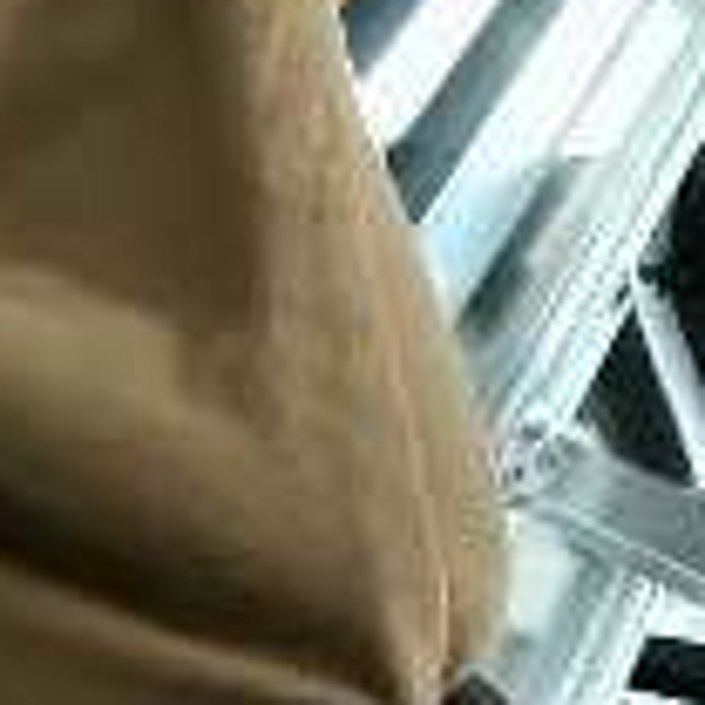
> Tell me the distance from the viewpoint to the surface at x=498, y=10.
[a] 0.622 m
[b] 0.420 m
a
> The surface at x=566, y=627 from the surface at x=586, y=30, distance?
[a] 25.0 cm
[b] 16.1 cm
a
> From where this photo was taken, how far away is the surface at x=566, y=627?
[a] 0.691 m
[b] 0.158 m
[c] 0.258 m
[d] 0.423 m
a
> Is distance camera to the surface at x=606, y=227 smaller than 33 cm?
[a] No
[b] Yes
a
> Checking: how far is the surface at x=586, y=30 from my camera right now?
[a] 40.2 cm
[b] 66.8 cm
b
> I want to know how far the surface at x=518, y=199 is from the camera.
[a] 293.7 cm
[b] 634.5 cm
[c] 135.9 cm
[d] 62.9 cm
d
